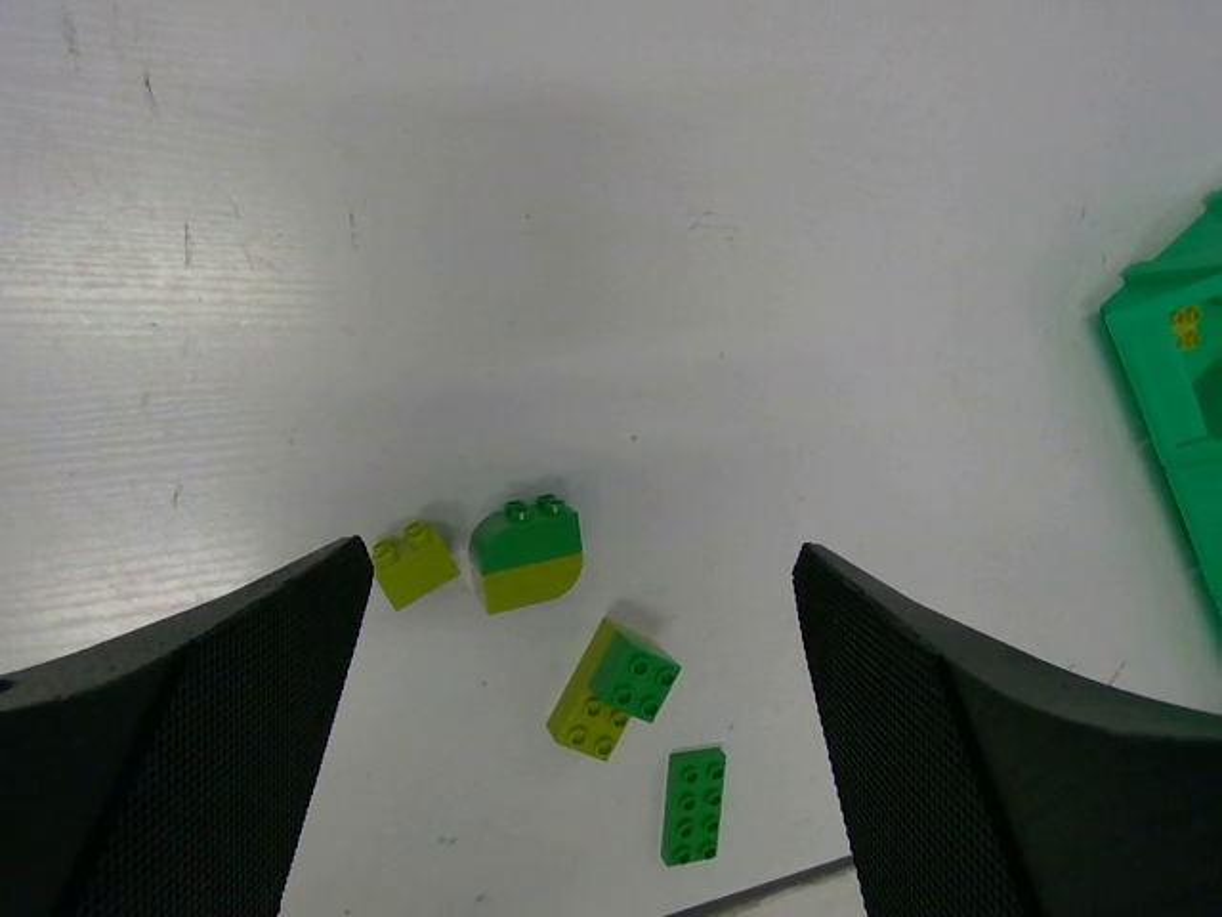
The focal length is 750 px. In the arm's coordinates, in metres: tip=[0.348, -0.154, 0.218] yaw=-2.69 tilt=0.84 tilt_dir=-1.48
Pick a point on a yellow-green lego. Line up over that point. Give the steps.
Yellow-green lego: at (413, 564)
Spot straight below the gripper: (433, 452)
Error right in the picture ≈ -0.013 m
Error up in the picture ≈ -0.045 m
Picture right, in the arm's axes = (cos(yaw), sin(yaw)) = (cos(-2.69), sin(-2.69)) = (-0.900, -0.436)
Picture up, in the arm's axes = (-sin(yaw), cos(yaw)) = (0.436, -0.900)
Move = error right * picture right + error up * picture up = -0.013 * (-0.900, -0.436) + (-0.045) * (0.436, -0.900) = (-0.008, 0.046) m
Target = tip + move = (0.348, -0.154) + (-0.008, 0.046) = (0.340, -0.108) m
Length of the move = sqrt((-0.008)^2 + 0.046^2) = 0.047 m
Lined up before moving (within 0.02 m)? 0.047 >= 0.02, so no
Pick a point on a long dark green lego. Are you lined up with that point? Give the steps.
Long dark green lego: at (694, 772)
Spot straight below the gripper: (433, 452)
Error right in the picture ≈ 0.137 m
Error up in the picture ≈ -0.180 m
Picture right, in the arm's axes = (cos(yaw), sin(yaw)) = (cos(-2.69), sin(-2.69)) = (-0.900, -0.436)
Picture up, in the arm's axes = (-sin(yaw), cos(yaw)) = (0.436, -0.900)
Move = error right * picture right + error up * picture up = 0.137 * (-0.900, -0.436) + (-0.180) * (0.436, -0.900) = (-0.202, 0.102) m
Target = tip + move = (0.348, -0.154) + (-0.202, 0.102) = (0.146, -0.052) m
Length of the move = sqrt((-0.202)^2 + 0.102^2) = 0.226 m
Lined up (within 0.02 m)? 0.226 >= 0.02, so no
